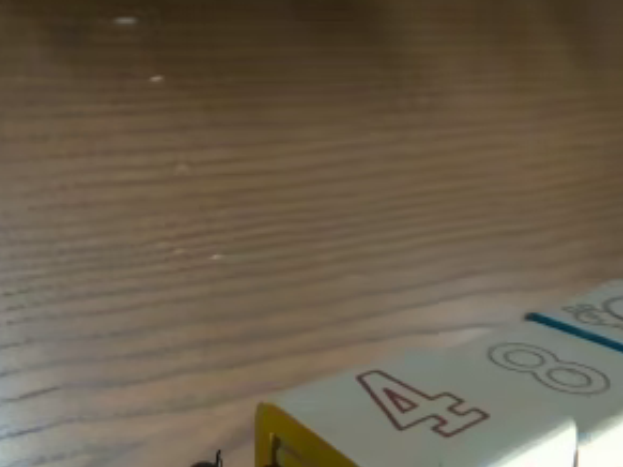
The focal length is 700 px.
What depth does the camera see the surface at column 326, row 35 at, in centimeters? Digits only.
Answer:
23.1
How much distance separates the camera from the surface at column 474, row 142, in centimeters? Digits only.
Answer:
28.8
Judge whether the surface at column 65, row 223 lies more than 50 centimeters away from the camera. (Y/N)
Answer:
N
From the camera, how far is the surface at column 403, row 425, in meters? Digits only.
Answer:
0.095
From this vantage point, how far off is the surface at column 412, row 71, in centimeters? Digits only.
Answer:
25.9
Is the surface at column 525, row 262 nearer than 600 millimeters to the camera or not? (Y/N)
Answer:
Y
